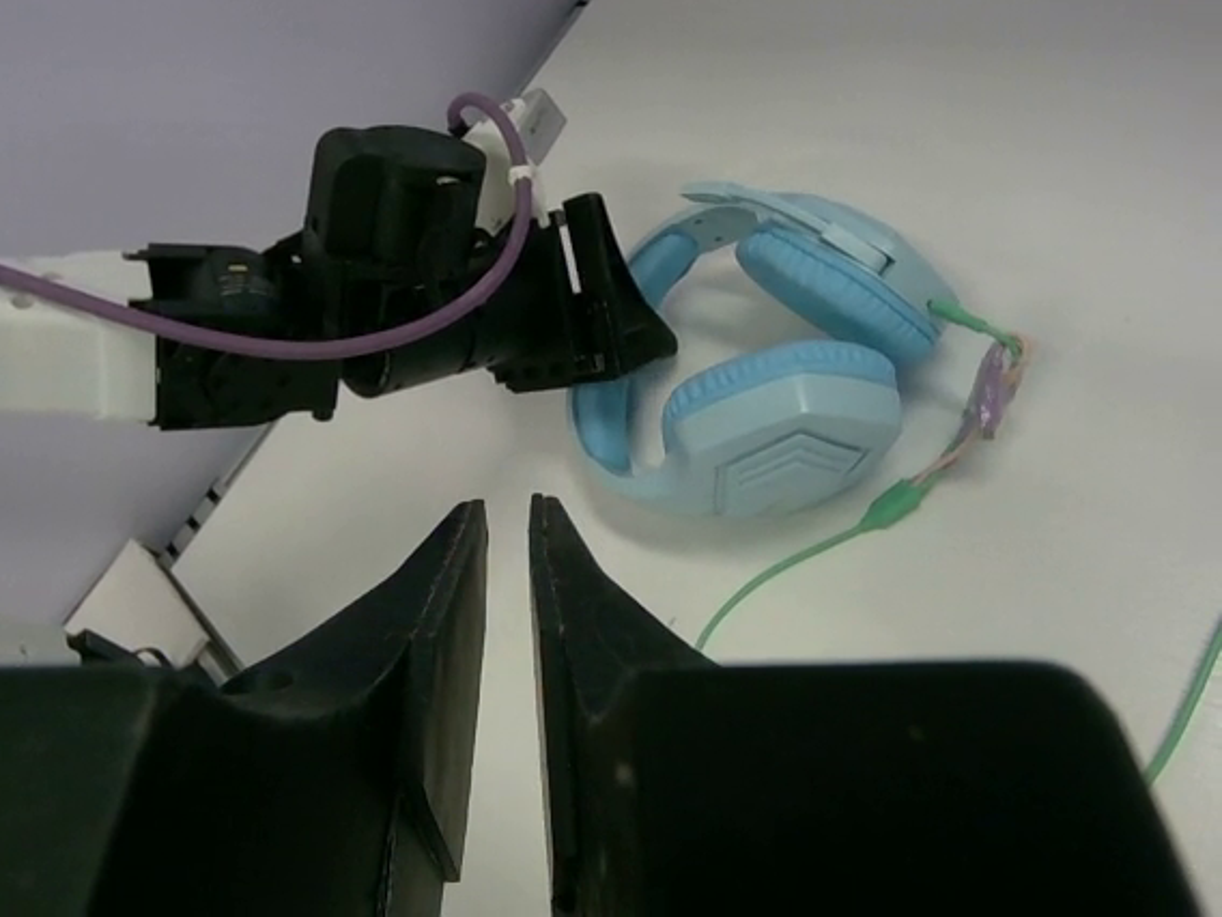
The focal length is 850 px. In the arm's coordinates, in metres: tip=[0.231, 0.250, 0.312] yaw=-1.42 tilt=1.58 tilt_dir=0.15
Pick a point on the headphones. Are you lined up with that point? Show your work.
Headphones: at (825, 304)
Going straight down, the gripper lands at: (905, 848)
Gap right in the picture ≈ 0.042 m (measured in the arm's xy plane; from this camera angle, the point appears left of the landing spot)
Gap up in the picture ≈ 0.208 m
Picture right, in the arm's axes = (cos(yaw), sin(yaw)) = (cos(-1.42), sin(-1.42)) = (0.150, -0.989)
Picture up, in the arm's axes = (-sin(yaw), cos(yaw)) = (0.989, 0.150)
Move = gap right × picture right + gap up × picture up = 0.042 × (0.150, -0.989) + 0.208 × (0.989, 0.150) = (0.212, -0.010) m
Goal = tip + move = (0.231, 0.250) + (0.212, -0.010) = (0.443, 0.240) m
Length of the move = √(0.212² + (-0.010)²) = 0.212 m
Lined up (within 0.02 m)? 0.212 ≥ 0.02, so no
